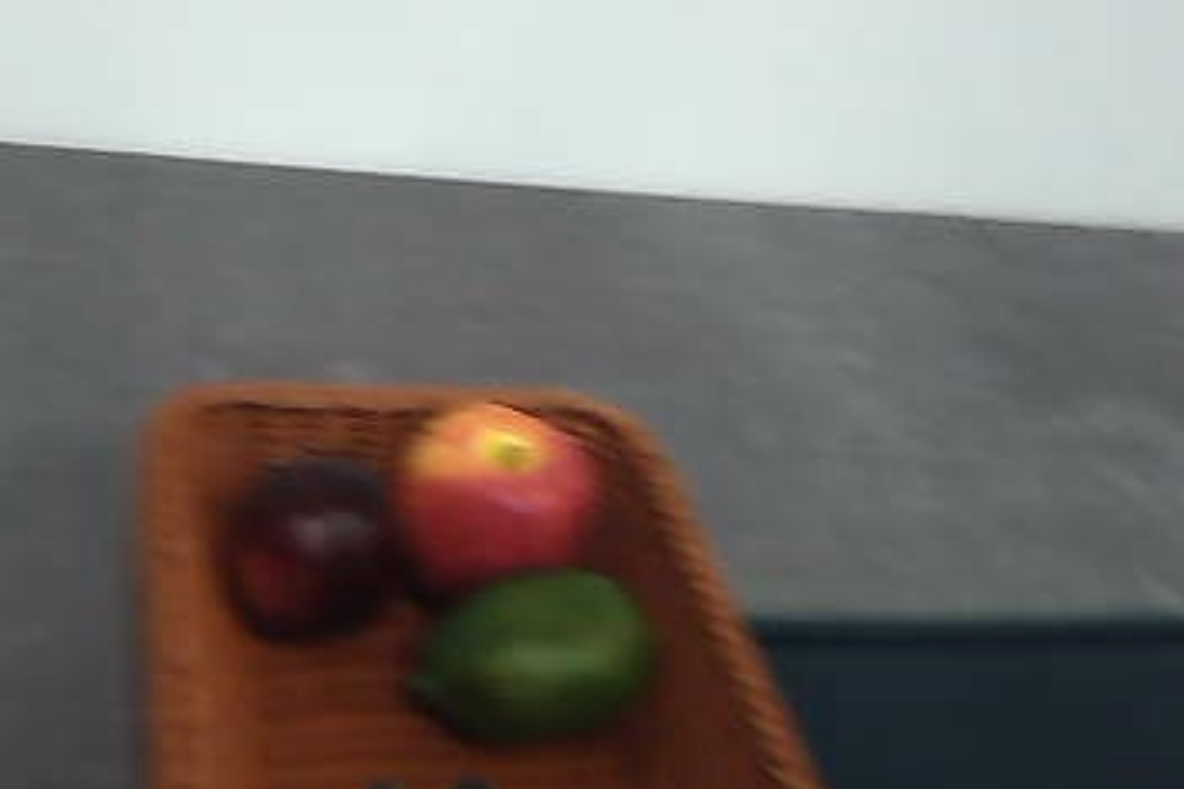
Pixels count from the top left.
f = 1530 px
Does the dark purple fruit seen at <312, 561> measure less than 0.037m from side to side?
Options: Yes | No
No
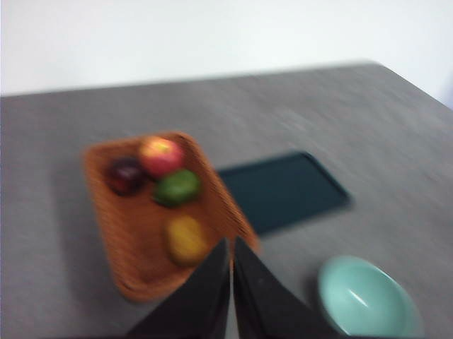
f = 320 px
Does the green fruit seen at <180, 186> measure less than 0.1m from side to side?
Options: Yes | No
Yes
